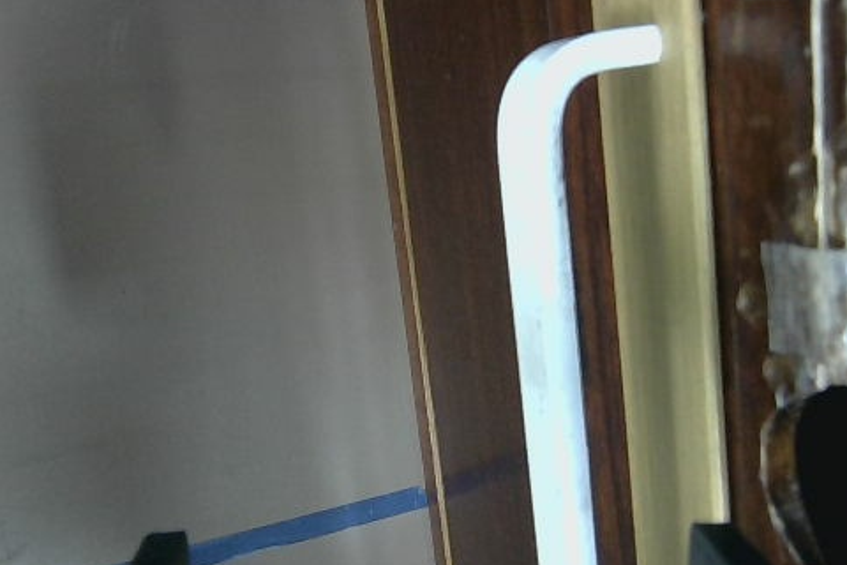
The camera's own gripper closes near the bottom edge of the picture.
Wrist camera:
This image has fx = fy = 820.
### side-to-side offset of the whitish handle at <547, 354> from fingertips
(Unit: centimetres) No need to be exact. Reply in plain English.
I'd say 2 cm to the right.

### In camera terms, does the TCP go up or down to point at the whitish handle at <547, 354>? Reply in plain English.
Up, in the camera frame.

